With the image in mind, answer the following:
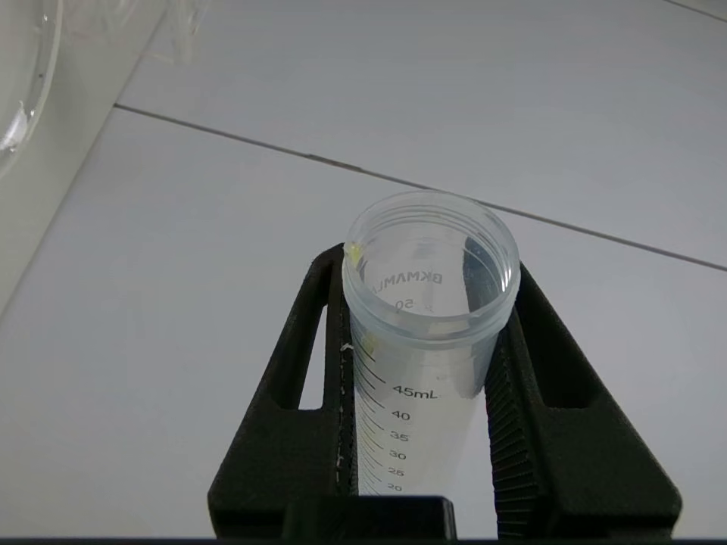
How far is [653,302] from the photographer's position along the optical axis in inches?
15.70

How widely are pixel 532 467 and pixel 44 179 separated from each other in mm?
325

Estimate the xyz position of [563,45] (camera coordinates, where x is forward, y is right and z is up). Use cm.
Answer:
(52.3, 21.4, 24.2)

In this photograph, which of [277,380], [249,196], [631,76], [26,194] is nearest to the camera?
[277,380]

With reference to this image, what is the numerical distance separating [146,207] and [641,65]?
52.8cm

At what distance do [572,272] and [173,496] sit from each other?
0.327 m

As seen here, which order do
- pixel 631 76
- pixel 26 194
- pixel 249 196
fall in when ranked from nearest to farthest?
pixel 26 194
pixel 249 196
pixel 631 76

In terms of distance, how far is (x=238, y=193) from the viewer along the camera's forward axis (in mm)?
363

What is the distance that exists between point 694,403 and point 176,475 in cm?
36.7

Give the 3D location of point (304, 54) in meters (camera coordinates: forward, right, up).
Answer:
(0.442, -0.052, 0.194)

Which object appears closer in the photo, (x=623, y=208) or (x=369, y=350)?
(x=369, y=350)

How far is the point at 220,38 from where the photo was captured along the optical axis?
0.430m

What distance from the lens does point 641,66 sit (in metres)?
0.535

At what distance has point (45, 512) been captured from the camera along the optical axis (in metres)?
0.256

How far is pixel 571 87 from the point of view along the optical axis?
19.51 inches

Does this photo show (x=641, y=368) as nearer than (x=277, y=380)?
No

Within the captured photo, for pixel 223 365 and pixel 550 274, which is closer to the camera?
pixel 223 365

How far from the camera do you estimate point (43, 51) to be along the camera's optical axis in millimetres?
278

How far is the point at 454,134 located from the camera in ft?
1.435

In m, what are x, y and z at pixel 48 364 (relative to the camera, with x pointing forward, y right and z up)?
(0.287, -0.183, -0.053)

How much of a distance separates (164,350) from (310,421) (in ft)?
0.739

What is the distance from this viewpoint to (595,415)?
0.351 feet

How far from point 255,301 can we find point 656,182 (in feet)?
1.271
